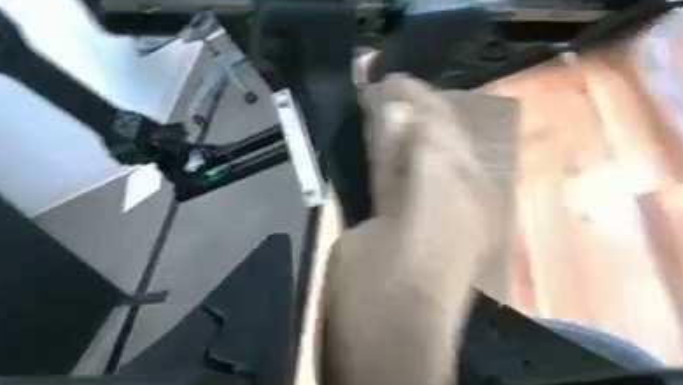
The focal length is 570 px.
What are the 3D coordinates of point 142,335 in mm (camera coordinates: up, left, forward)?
(-565, 791, 2209)

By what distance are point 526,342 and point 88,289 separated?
8.281 ft

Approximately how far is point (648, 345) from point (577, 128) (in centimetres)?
23.0

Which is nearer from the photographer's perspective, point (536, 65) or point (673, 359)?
point (673, 359)

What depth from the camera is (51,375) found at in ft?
7.206

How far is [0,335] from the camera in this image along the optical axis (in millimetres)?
2001

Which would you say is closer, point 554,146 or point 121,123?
point 554,146

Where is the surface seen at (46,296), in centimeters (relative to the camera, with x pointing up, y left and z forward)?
(-41.2, 116.5, 214.8)

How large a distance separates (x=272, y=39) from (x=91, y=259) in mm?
3016

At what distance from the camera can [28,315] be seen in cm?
208.9

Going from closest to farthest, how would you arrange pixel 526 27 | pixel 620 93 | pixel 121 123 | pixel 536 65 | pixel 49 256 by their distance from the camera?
pixel 526 27, pixel 620 93, pixel 536 65, pixel 121 123, pixel 49 256

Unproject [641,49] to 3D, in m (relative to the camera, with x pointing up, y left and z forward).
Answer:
(0.144, -0.299, 0.592)

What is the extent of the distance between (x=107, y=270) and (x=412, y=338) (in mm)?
2898

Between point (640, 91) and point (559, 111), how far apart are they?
0.237 feet

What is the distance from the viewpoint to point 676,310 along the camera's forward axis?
41.9 centimetres

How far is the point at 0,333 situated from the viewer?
2.000 meters

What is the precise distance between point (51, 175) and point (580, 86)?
3.243m

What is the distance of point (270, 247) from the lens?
9.9cm

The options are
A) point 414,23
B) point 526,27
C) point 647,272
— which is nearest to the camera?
point 414,23

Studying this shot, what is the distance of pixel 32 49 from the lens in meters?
0.673

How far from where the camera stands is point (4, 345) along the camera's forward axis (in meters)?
2.018

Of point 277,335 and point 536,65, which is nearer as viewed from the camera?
point 277,335

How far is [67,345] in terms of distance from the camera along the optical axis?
2.244 meters
